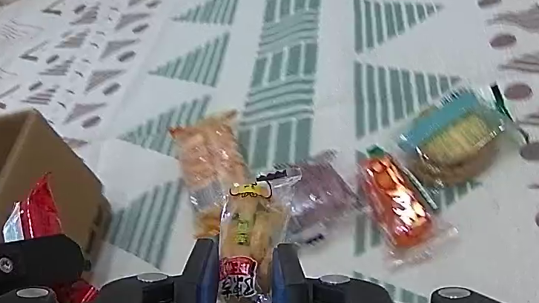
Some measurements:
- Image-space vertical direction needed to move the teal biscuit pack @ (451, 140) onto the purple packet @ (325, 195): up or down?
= down
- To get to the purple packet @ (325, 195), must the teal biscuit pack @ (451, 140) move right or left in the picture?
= left
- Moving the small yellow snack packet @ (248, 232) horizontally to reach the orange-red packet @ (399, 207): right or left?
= right
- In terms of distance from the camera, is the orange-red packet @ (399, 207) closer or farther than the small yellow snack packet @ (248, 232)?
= farther
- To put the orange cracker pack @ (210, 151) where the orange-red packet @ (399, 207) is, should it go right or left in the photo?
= right
